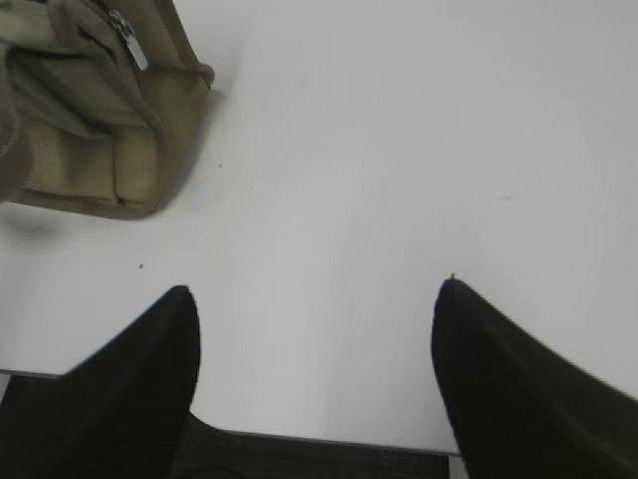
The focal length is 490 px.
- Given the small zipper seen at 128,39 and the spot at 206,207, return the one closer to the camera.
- Should be the small zipper seen at 128,39.
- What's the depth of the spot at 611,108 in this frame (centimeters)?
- That's 42.3 centimeters.
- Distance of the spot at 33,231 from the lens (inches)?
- Approximately 15.7 inches.
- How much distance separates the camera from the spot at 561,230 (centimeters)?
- The camera is 37.1 centimeters from the spot at 561,230.
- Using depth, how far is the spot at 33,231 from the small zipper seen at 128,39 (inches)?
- Just about 7.4 inches.
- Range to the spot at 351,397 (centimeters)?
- It's about 32.1 centimeters away.
